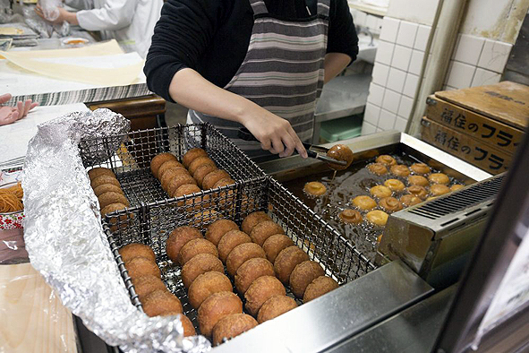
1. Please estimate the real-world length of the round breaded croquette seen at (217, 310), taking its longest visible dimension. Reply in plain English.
around 6.8 cm
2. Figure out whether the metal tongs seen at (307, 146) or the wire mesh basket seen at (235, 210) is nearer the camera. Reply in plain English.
Going with the wire mesh basket.
